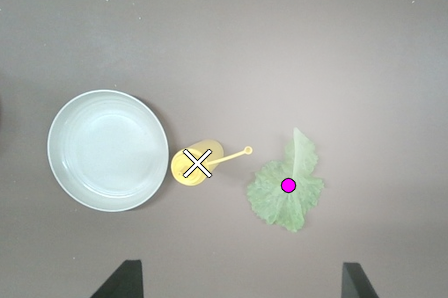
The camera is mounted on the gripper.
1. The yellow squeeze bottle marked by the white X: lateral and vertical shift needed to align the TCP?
Left 0.072 m, then up 0.010 m
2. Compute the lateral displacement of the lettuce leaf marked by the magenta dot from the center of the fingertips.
Right 0.047 m
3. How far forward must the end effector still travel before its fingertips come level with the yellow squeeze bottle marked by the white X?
Approximately 0.255 m
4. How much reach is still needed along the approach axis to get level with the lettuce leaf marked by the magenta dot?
Approximately 0.375 m
